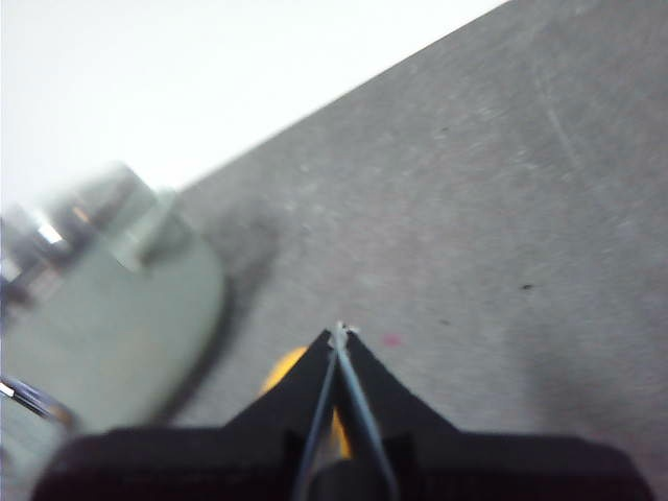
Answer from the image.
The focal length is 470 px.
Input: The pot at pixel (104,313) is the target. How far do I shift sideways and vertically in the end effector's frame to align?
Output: Go 16 cm left and 8 cm down.
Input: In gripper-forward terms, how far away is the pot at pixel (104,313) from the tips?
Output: Close to 17 cm.
